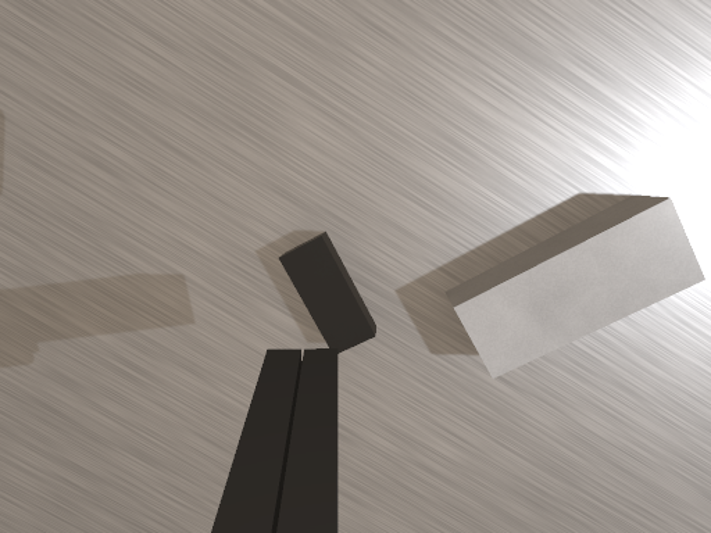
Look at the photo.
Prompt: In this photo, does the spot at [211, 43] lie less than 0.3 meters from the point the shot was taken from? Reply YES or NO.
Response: YES

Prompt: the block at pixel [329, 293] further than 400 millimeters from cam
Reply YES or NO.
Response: NO

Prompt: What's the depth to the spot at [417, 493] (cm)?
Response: 19.8 centimeters

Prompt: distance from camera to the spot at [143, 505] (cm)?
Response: 21.0 centimeters

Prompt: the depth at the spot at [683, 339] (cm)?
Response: 17.2 centimeters

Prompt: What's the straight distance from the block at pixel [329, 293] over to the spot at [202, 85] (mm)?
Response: 99 millimeters

